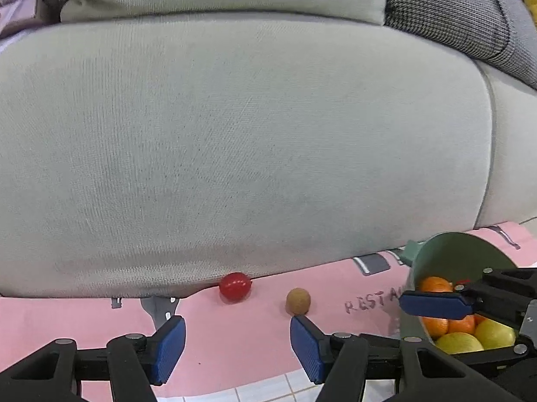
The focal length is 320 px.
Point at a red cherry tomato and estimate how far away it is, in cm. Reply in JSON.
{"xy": [234, 285], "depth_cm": 33.7}
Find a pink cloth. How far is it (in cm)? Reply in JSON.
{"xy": [238, 344], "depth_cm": 30.0}
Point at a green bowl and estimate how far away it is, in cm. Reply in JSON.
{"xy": [452, 256], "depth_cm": 32.3}
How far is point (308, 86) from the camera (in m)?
0.296
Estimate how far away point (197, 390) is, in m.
0.259
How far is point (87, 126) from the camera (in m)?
0.258
